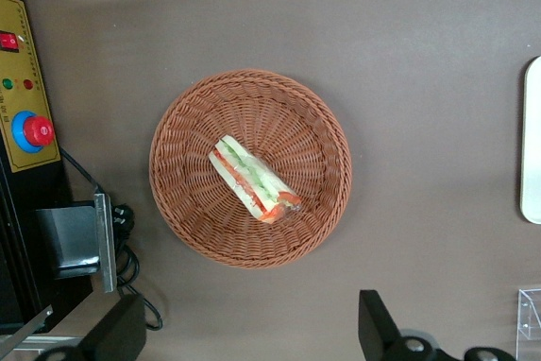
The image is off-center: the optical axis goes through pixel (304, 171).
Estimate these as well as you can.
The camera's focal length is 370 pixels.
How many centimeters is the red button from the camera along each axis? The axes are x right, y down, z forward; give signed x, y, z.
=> (-38.1, -5.8, 50.4)
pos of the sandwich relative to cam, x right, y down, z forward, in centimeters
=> (-6.5, 1.2, 48.9)
